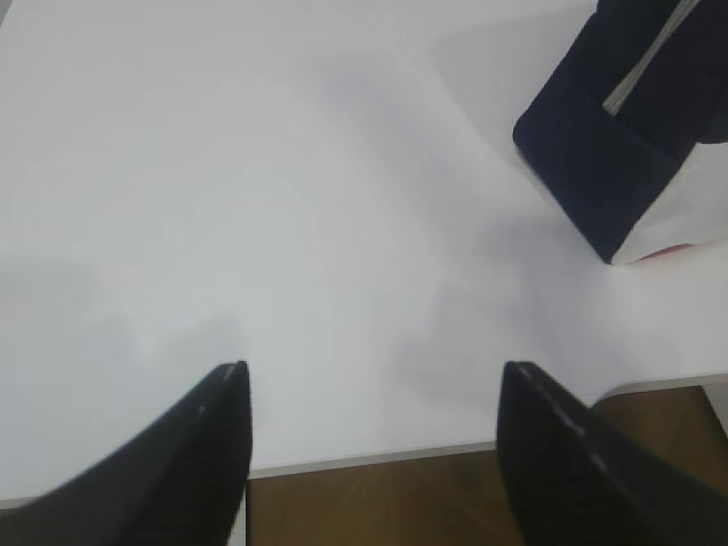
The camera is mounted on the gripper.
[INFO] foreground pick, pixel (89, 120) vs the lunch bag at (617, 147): The lunch bag at (617, 147).
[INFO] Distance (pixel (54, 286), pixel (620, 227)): 38.5 cm.
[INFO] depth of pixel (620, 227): 38.2 cm.
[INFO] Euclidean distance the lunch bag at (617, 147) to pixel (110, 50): 45.5 cm.
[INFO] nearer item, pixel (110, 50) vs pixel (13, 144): Pixel (13, 144).
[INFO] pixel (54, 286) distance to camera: 38.4 cm.
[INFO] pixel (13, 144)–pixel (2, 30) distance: 16.9 cm.
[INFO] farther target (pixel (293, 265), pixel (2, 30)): Pixel (2, 30).
